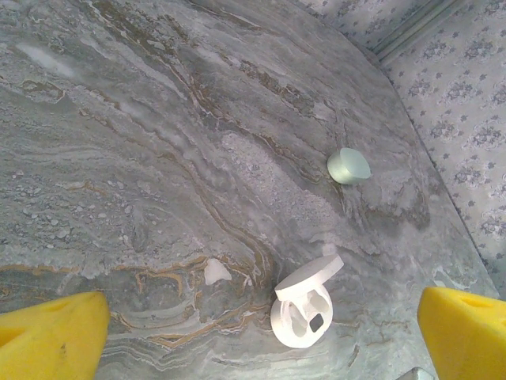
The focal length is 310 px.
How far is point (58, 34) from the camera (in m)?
0.22
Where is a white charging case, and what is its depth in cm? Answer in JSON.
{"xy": [303, 307], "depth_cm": 22.8}
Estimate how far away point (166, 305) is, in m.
0.18
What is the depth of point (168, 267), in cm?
19.5
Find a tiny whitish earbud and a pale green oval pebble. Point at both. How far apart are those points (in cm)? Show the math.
Tiny whitish earbud: at (215, 272), depth ~ 21.5 cm
Pale green oval pebble: at (348, 166), depth ~ 35.0 cm
Difference in the image plane ~ 15.6 cm
Depth difference = 35.0 - 21.5 = 13.5 cm
Distance = sqrt(difference in the image plane**2 + depth difference**2) = sqrt(15.6**2 + 13.5**2) = 20.6 cm
